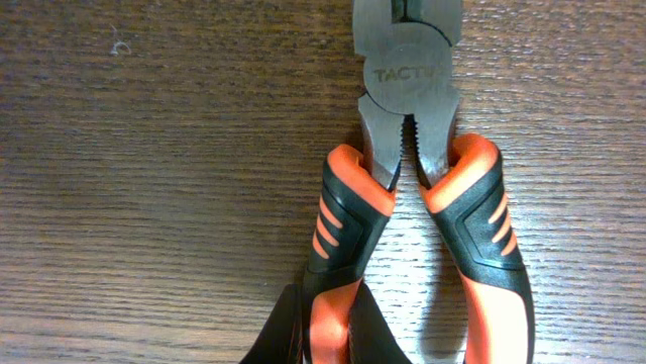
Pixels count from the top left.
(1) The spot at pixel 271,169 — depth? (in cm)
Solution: 8.4
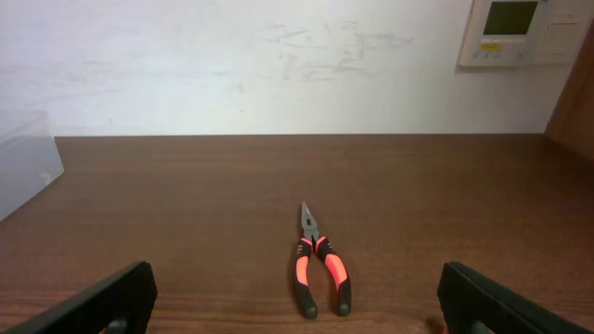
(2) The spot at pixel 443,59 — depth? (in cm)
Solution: 57.3
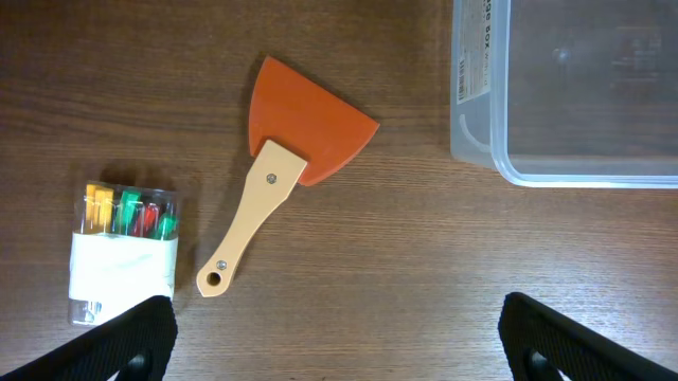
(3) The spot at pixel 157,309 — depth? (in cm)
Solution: 8.7
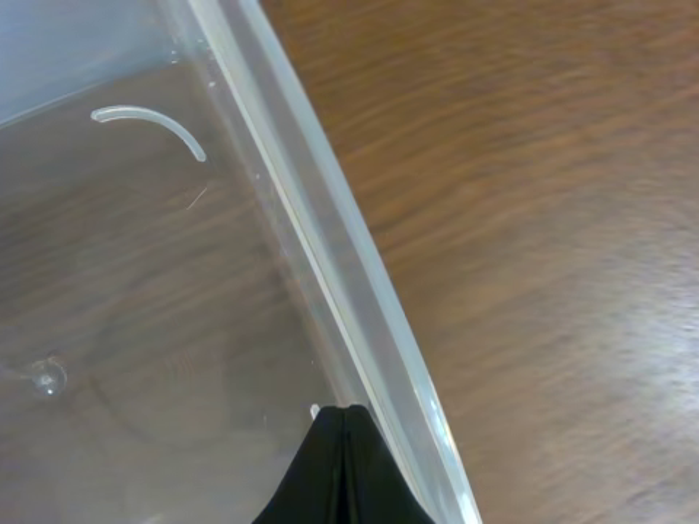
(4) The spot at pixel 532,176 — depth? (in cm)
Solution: 17.2
